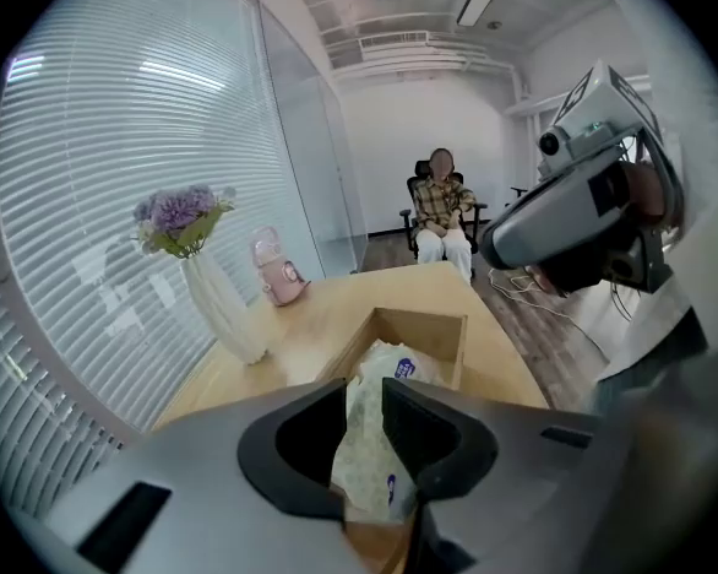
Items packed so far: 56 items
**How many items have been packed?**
56 items

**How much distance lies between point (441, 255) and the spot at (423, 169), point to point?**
Approximately 2.7 feet.

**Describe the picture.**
A gripper reaches toward a plastic package in an open box on a wooden table, with a vase of flowers and a pink item nearby and a person seated in a chair behind.

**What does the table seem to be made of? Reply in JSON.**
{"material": "wood"}

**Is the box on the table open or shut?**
Open at the top

